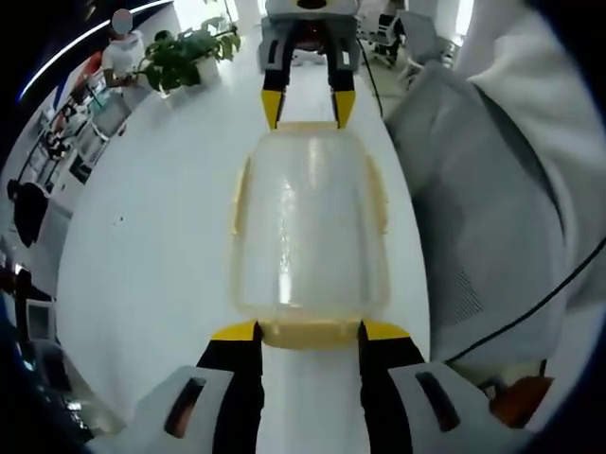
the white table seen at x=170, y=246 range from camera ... 10.8 inches
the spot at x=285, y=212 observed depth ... 7.6 inches
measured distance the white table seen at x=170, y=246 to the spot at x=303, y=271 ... 9.7 inches
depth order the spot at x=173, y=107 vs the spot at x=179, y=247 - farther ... The spot at x=173, y=107
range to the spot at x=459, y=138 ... 8.0 inches
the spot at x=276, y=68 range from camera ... 6.0 inches
